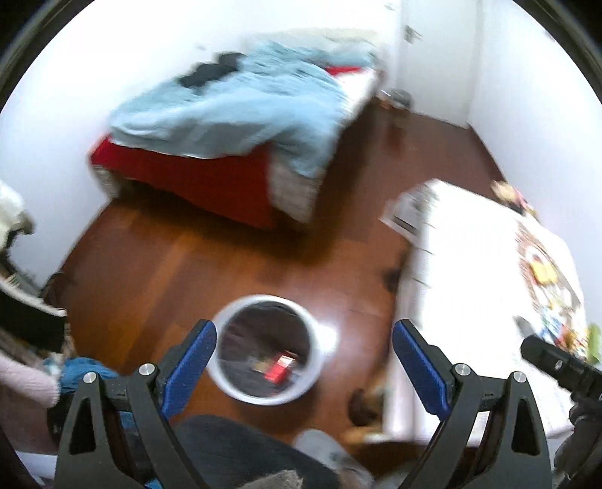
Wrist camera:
Question: Tell me the distance between the camera and point x=301, y=334.
Answer: around 0.544 meters

Question: Order point x=213, y=184 and point x=478, y=372 by distance to the camera: which is closest?
Answer: point x=478, y=372

Question: Where along the depth axis is point x=202, y=85, counting from the camera?
Answer: around 0.995 meters

